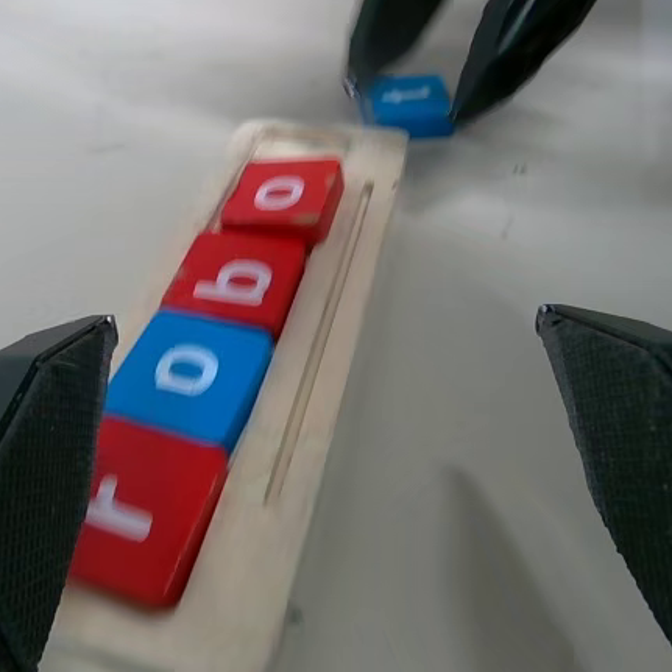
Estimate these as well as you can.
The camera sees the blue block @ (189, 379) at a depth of 138 mm.
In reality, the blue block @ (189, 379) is 32 mm wide.
